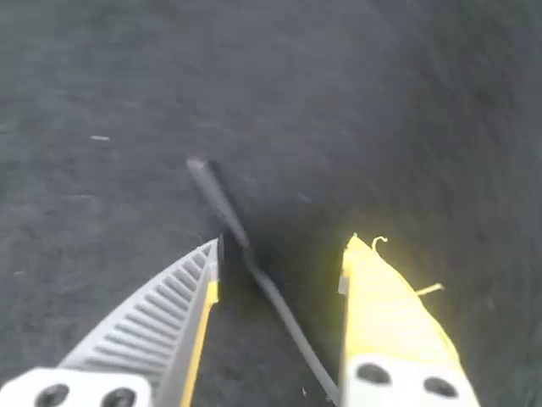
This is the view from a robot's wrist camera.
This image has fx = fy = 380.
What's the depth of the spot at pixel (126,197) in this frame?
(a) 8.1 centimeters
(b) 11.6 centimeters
(b)
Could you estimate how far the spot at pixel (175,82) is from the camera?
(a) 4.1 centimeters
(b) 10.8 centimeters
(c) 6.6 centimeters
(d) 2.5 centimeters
(b)
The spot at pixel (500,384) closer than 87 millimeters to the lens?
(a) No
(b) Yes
(a)
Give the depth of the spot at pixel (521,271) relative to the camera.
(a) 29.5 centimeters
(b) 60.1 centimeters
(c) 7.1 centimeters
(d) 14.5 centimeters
(d)
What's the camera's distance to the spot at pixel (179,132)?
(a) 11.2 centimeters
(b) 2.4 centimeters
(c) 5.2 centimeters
(a)
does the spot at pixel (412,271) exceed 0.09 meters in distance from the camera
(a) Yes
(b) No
(a)
